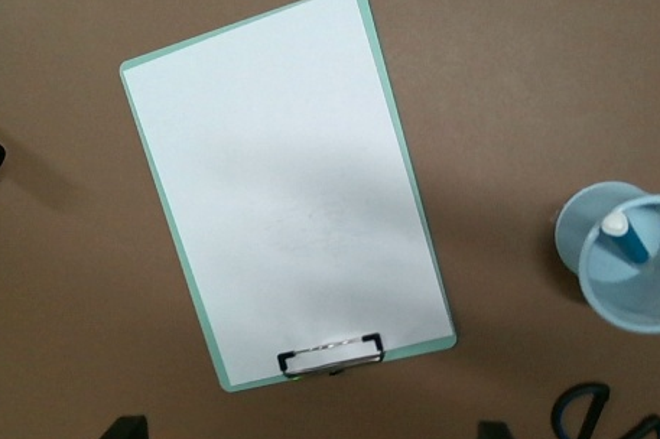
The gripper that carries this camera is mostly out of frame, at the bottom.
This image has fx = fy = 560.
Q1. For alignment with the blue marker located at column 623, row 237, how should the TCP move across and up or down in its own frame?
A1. right by 0.181 metres and up by 0.034 metres

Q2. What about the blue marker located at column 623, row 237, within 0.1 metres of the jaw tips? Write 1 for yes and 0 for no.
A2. 0

